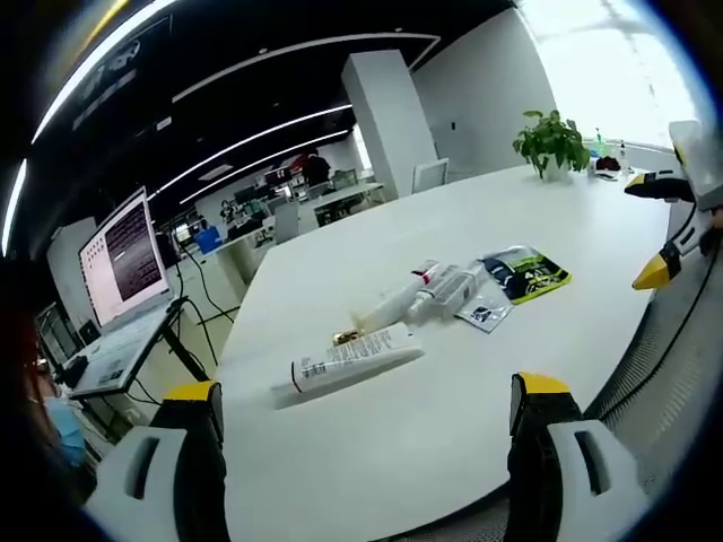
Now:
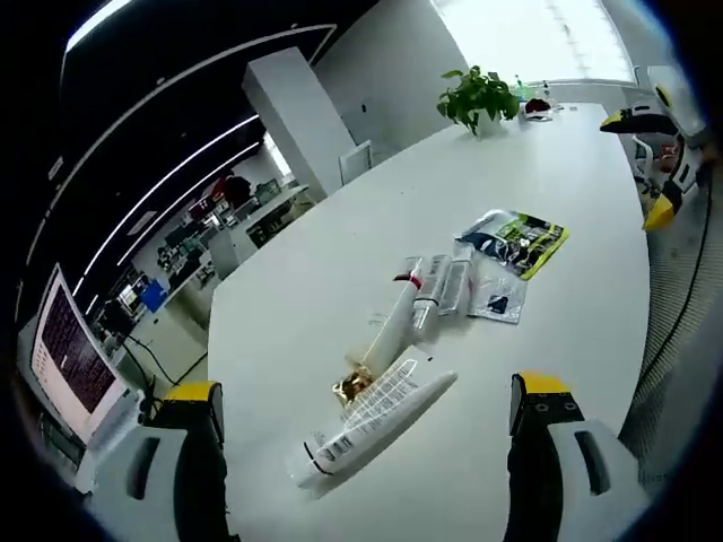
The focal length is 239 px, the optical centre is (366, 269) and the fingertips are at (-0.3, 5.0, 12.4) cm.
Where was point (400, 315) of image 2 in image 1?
[403, 298]
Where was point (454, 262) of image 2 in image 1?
[461, 273]
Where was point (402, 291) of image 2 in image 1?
[412, 281]
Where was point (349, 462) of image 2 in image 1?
[320, 385]
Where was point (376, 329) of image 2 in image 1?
[380, 300]
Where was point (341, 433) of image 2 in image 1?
[322, 361]
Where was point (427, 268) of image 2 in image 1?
[440, 272]
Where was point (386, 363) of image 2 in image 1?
[378, 327]
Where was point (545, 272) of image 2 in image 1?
[534, 303]
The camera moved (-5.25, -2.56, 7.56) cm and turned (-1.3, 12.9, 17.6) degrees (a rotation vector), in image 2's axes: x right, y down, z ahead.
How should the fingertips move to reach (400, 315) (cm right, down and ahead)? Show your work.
Same point in image 1: (403, 298)
Lens distortion: small
Corrected for the turn = (403, 298) rotated by (1.3, -12.9, -17.6) degrees = (356, 288)
Disparity in x = 356 − 400 = -44 px
Pixels from centre = 356 − 366 = -10 px
Depth = (focal length × move right − pixels from centre × move ahead) ÷ disparity = (239 × (-5.25) − (-10) × 7.56) ÷ (-44) = (-1254.75 − (-75.6)) ÷ (-44) = -1179.15 ÷ (-44) = 26.8 cm
Right of the camera = (x − centre x) × depth ÷ focal length = (400 − 366) × 26.8 ÷ 239 = 3.8 cm
Down from the camera = (y − centre y) × depth ÷ focal length = (315 − 269) × 26.8 ÷ 239 = 5.2 cm
Offset = (right, down, depth) − fingertips = (3.8, 5.2, 26.8) − (-0.3, 5.0, 12.4) = (4.1, 0.2, 14.4) cm
Would closing now pinch that exact spot? no
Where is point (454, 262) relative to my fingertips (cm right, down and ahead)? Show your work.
Same point in image 1: (461, 273)
Lens distortion: small
Corrected for the turn = (461, 273) rotated by (1.3, -12.9, -17.6) degrees = (400, 248)
Disparity in x = 400 − 454 = -54 px
Pixels from centre = 400 − 366 = 34 px
Depth = (focal length × move right − pixels from centre × move ahead) ÷ disparity = (239 × (-5.25) − 34 × 7.56) ÷ (-54) = (-1254.75 − 257.04) ÷ (-54) = -1511.79 ÷ (-54) = 28.0 cm
Right of the camera ≈ 10.8 cm
Down from the camera ≈ -0.9 cm
Offset = (right, down, depth) − fingertips = (10.8, -0.9, 28.0) − (-0.3, 5.0, 12.4) = (11.1, -5.9, 15.6) cm
Would closing now pinch that exact spot? no
